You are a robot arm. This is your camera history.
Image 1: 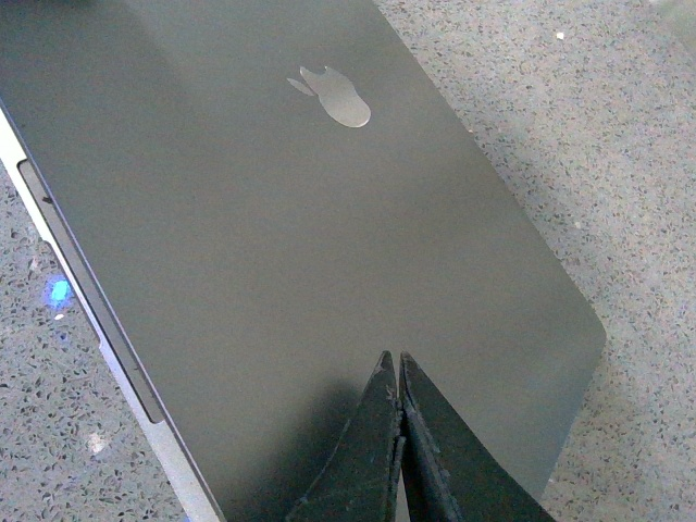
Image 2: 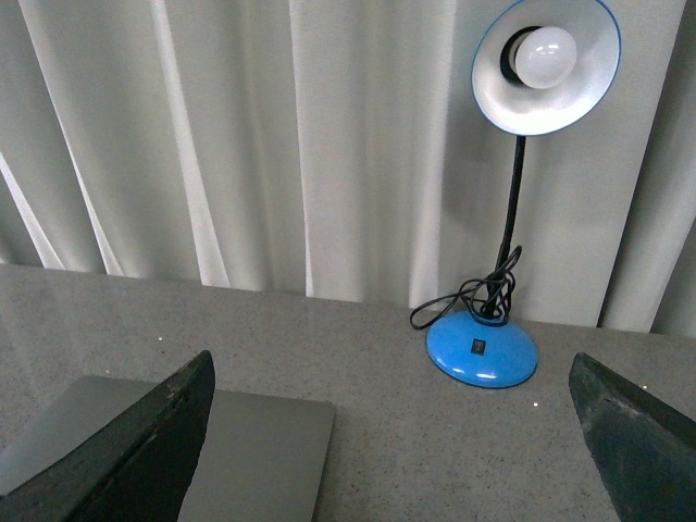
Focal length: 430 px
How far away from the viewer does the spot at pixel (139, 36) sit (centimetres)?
53.7 cm.
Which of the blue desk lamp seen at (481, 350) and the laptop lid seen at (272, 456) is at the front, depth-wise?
The laptop lid.
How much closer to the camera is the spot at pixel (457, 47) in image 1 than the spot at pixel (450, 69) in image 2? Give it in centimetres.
19.2 cm.
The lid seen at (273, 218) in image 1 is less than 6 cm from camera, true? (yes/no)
No.
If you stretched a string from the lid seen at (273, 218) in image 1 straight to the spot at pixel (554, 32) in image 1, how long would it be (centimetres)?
28.9 cm.
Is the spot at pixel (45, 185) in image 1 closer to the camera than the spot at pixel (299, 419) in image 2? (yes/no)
Yes.
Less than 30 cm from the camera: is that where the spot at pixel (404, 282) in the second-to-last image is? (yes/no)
Yes.
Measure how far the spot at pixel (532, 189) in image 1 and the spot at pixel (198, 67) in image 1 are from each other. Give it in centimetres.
20.4 cm.
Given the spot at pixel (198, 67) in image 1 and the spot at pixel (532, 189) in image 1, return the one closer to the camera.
The spot at pixel (198, 67) in image 1.
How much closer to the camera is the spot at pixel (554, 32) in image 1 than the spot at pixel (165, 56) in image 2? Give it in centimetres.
21.3 cm.
